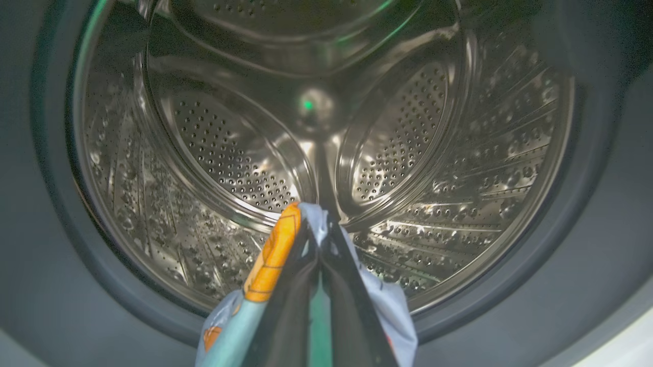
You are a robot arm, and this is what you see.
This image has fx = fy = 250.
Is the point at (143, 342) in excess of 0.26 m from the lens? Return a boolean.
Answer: False
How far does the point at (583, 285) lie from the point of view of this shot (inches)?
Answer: ~5.4 in.
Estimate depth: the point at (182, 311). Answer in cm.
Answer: ~19.4 cm.
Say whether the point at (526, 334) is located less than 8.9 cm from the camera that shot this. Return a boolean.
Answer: False
